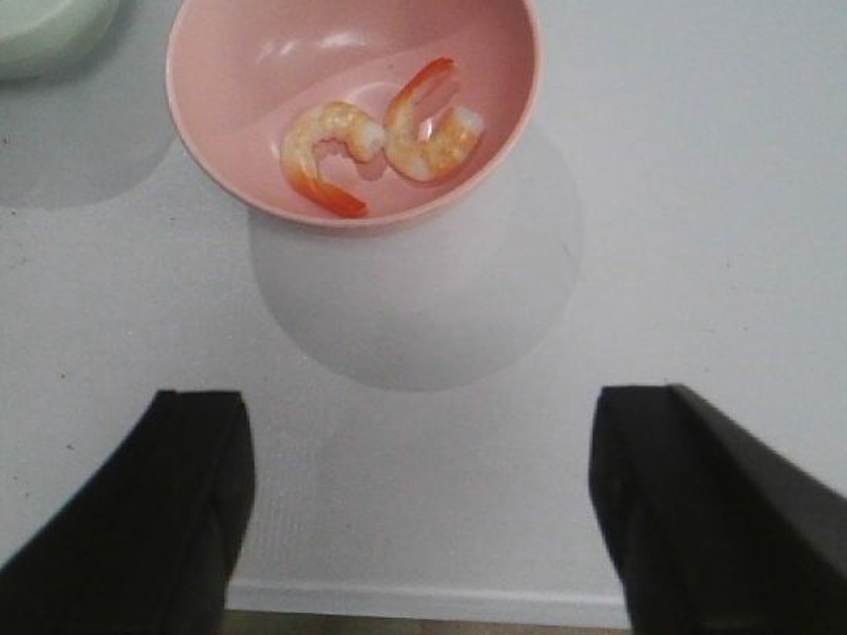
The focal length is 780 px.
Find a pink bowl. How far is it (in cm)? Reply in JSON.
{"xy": [323, 10], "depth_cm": 32.6}
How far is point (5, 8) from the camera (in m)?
0.290
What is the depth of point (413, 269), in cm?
31.2
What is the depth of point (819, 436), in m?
0.283
